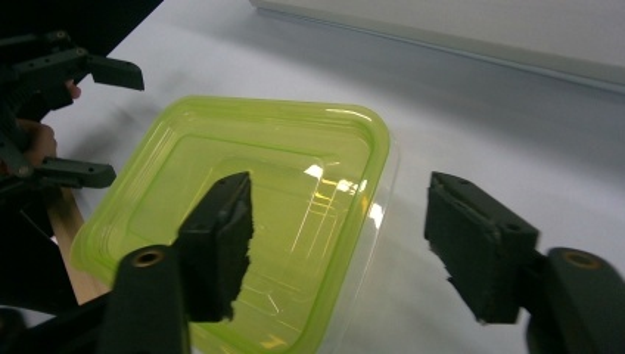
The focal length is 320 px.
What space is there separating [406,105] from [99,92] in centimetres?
35.1

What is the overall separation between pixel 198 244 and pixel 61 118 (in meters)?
0.413

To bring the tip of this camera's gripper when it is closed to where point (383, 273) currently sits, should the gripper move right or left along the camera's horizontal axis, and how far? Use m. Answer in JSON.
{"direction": "right", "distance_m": 0.025}

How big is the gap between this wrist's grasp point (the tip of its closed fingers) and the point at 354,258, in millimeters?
60

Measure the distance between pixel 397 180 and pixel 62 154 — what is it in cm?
34.6

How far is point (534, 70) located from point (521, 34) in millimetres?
19

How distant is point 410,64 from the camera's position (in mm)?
204

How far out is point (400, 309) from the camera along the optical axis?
141 millimetres

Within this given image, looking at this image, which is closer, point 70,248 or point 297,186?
point 297,186

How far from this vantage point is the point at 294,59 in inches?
10.03

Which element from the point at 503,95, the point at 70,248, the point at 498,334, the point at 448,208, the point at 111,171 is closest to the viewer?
the point at 448,208

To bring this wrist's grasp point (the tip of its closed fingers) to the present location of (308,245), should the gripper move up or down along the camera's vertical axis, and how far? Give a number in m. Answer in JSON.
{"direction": "down", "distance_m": 0.031}

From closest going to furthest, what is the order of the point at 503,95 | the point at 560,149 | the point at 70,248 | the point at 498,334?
the point at 498,334 < the point at 560,149 < the point at 503,95 < the point at 70,248

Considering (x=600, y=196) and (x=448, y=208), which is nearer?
(x=448, y=208)

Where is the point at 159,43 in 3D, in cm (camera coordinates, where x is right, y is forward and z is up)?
(-17.6, 36.9, 15.4)

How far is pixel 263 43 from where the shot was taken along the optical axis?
0.927 ft

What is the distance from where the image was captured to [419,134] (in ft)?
0.585

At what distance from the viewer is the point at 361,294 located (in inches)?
5.95

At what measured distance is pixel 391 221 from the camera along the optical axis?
0.162 metres

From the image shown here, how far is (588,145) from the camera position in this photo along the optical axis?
14.1 centimetres

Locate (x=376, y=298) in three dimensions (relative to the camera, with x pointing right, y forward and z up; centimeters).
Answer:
(3.0, 14.7, -5.6)

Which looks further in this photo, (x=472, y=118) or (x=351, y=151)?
(x=351, y=151)

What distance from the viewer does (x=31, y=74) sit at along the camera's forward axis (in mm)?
232

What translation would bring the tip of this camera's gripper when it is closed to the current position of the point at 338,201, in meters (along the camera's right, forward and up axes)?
(0.006, 0.067, -0.007)

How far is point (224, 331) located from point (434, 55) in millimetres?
202

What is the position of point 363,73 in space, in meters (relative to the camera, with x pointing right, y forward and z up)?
(0.035, 0.218, 0.070)

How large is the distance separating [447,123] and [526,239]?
0.120m
